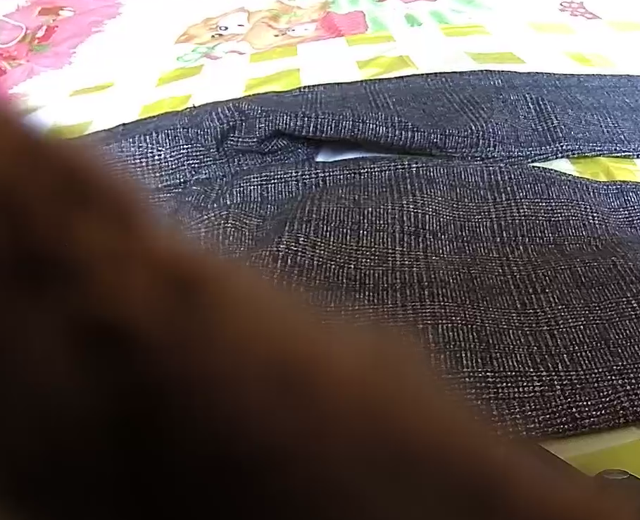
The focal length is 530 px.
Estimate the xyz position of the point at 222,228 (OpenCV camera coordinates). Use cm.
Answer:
(-4.2, -1.4, 22.6)

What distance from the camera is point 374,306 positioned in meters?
0.182

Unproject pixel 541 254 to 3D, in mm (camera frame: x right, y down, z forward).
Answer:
(91, -3, 203)

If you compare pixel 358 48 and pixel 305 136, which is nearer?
pixel 305 136

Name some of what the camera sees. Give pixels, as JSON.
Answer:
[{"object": "blurred brown sleeve", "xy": [164, 364]}]

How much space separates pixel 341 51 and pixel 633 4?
1.906 ft

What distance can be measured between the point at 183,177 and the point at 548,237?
17.7 cm

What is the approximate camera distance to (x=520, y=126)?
273 mm

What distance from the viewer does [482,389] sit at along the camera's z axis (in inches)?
5.77

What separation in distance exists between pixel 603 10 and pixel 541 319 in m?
0.676

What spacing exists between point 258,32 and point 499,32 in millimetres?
281

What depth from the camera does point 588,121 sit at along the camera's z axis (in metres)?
0.275

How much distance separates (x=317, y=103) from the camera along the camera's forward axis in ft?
0.959

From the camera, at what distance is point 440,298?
183 millimetres

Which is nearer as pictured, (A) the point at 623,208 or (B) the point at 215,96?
(A) the point at 623,208

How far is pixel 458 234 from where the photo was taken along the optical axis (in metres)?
0.219

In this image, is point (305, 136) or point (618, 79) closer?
point (305, 136)

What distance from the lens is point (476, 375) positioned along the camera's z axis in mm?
151
